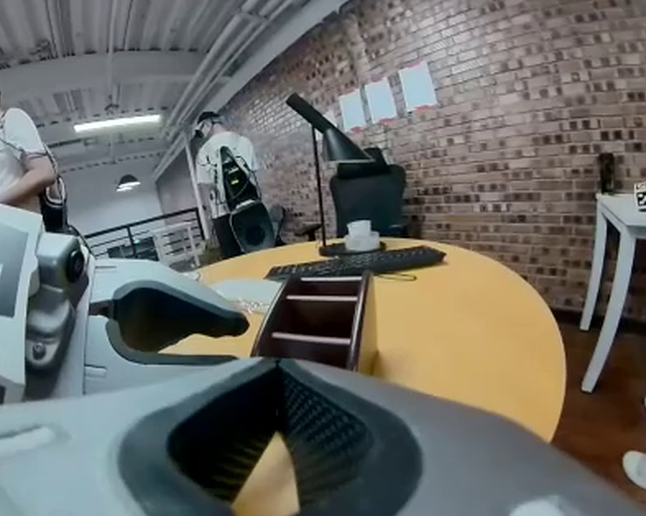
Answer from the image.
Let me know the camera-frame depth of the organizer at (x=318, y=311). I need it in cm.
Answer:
about 27.8 cm
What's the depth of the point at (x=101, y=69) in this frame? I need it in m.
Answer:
about 1.576 m
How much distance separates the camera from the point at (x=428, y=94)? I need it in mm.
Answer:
about 1393 mm
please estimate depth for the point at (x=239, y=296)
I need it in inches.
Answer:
about 20.6 in
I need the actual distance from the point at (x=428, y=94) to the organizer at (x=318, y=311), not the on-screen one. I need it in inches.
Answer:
about 67.9 in
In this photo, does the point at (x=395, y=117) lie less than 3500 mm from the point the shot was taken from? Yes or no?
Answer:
yes
